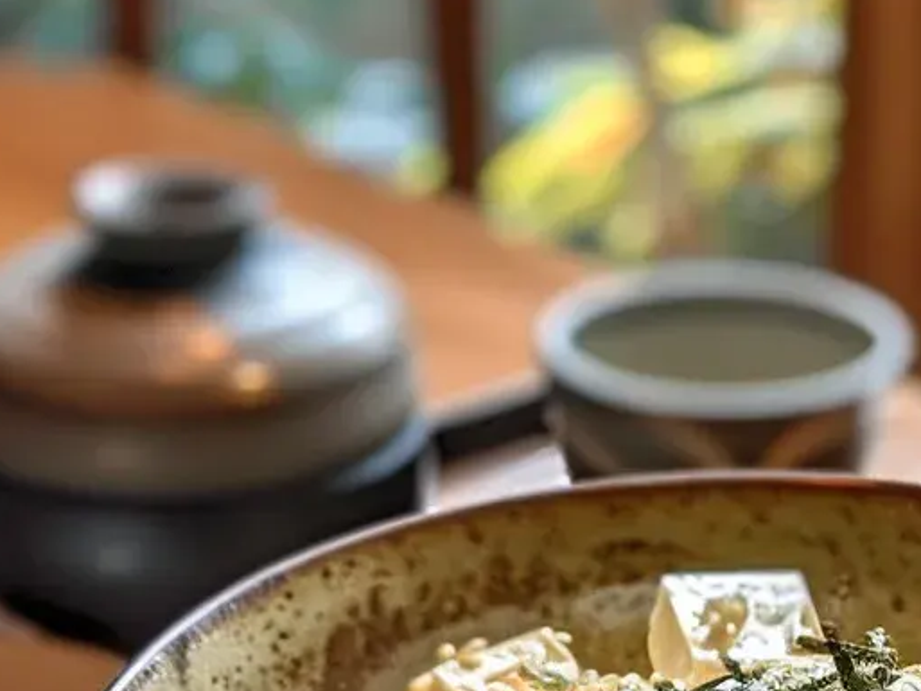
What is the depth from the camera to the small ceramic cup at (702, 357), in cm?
51.8
